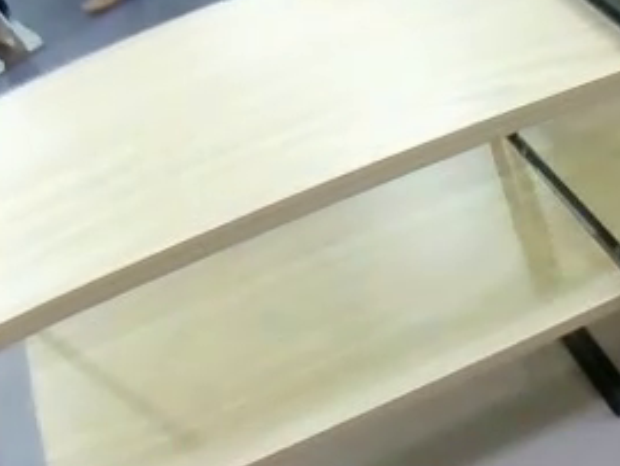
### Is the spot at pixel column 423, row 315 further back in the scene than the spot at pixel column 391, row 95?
yes

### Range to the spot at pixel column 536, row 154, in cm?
61

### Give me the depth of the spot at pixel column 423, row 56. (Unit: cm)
42

